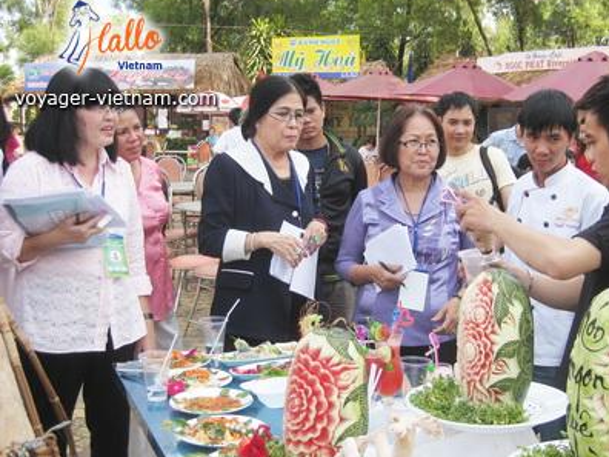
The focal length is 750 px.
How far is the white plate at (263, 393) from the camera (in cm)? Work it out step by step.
Edge pixels: (240, 385), (287, 385)
True span ≈ 15.3 cm
Apparent span = 287 − 240 = 47 px
Distance = focal length × true span ÷ apparent span = 750 × 15.3 ÷ 47 = 244.1 cm
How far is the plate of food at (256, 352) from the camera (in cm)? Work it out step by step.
Edge pixels: (215, 358), (296, 345)
True span ≈ 30.9 cm
Apparent span = √((296 − 215)² + (358 − 345)²) = 82 px
Distance = focal length × true span ÷ apparent span = 750 × 30.9 ÷ 82 = 282.6 cm
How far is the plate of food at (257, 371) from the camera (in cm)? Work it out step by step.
Edge pixels: (231, 373), (289, 367)
True span ≈ 20.7 cm
Apparent span = √((289 − 231)² + (373 − 367)²) = 58 px
Distance = focal length × true span ÷ apparent span = 750 × 20.7 ÷ 58 = 267.7 cm
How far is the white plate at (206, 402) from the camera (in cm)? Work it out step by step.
Edge pixels: (169, 401), (254, 401)
True span ≈ 26.7 cm
Apparent span = 254 − 169 = 85 px
Distance = focal length × true span ÷ apparent span = 750 × 26.7 ÷ 85 = 235.6 cm
